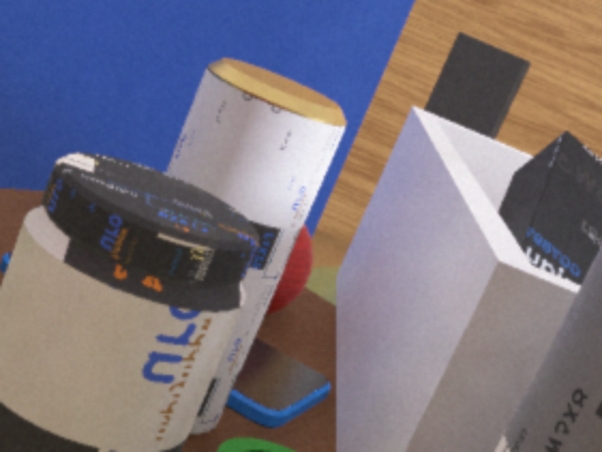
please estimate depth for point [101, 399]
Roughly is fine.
30 centimetres
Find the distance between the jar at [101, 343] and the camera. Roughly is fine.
30 centimetres
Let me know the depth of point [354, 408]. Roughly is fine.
45 centimetres
